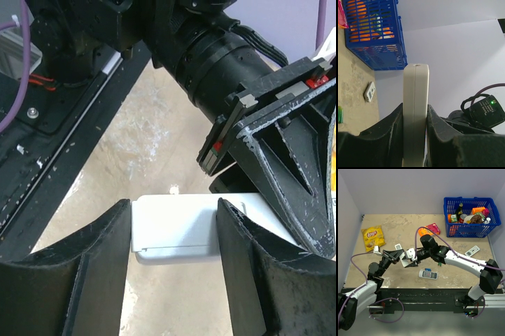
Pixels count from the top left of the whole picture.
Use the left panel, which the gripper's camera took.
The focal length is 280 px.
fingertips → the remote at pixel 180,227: 1.3 cm
